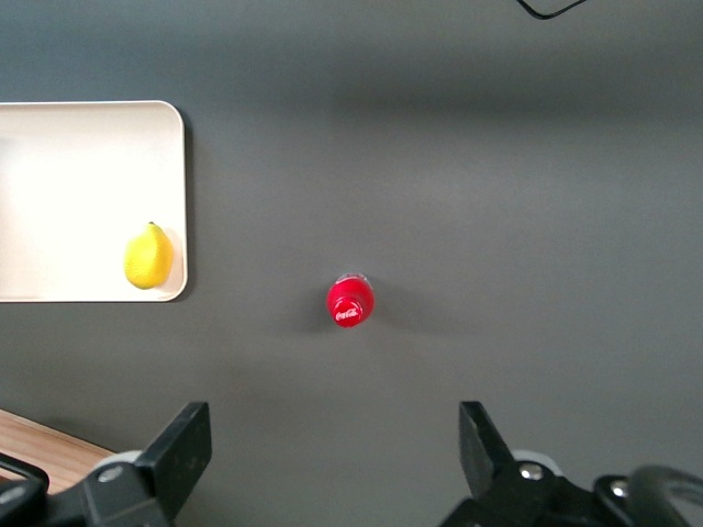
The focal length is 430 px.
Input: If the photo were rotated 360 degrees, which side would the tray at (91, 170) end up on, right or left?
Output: left
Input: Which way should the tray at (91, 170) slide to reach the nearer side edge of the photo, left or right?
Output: left
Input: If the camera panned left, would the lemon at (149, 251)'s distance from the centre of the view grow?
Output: no
